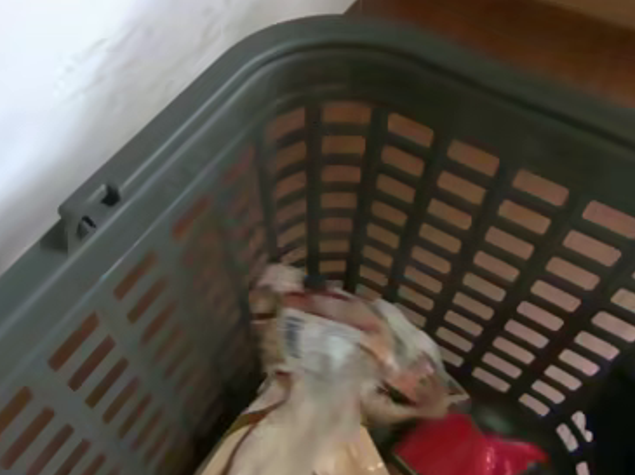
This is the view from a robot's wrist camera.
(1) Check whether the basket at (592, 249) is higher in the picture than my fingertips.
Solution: Yes.
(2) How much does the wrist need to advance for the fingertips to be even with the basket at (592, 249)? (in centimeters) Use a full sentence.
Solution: Projected onto the approach axis, the distance from the fingertips to the basket at (592, 249) comes to 16.6 centimeters.
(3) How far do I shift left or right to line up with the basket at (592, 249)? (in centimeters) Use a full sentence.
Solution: Lining my fingers up with the basket at (592, 249) takes a sideways move of 14.1 centimeters right.
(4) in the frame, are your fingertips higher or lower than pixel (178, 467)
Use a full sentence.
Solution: The fingertips are higher in the frame.
